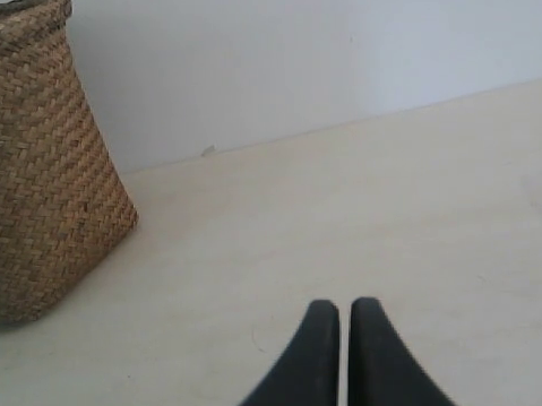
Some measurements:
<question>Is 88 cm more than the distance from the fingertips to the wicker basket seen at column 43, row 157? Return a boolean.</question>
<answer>true</answer>
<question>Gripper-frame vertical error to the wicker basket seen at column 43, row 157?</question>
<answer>6.9 cm down</answer>
